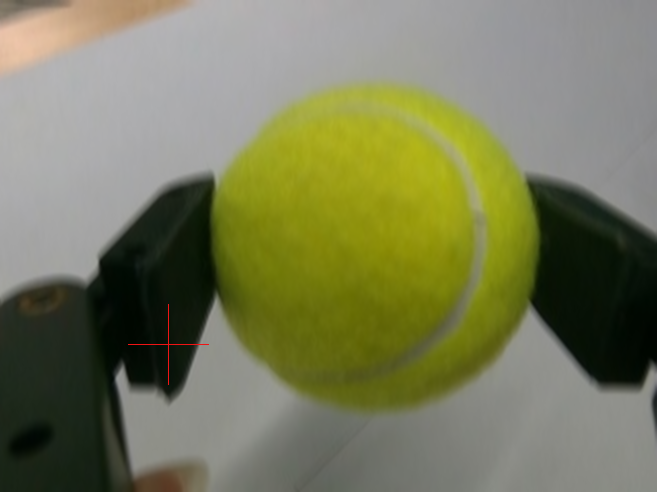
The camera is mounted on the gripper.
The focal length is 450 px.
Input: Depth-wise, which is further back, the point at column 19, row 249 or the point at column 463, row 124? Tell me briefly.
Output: That would be the point at column 19, row 249.
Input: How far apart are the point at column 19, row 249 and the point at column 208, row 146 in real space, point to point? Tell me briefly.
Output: Roughly 105 mm in a straight line.
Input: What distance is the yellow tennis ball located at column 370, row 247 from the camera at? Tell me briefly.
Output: The camera is 79 mm from the yellow tennis ball located at column 370, row 247.
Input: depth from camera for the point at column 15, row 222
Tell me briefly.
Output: The point at column 15, row 222 sits about 220 mm away.
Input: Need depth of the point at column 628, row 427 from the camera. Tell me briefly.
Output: Roughly 170 mm.
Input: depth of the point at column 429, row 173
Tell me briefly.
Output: Roughly 80 mm.
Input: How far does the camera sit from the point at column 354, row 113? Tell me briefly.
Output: The depth is 85 mm.
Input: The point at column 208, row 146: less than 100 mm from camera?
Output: No
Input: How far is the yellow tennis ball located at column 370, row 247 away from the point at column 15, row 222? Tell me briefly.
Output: I'd say 214 mm.
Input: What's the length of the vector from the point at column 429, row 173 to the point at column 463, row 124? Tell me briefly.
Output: About 17 mm.
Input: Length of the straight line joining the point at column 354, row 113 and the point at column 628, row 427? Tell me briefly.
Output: Best guess: 171 mm.
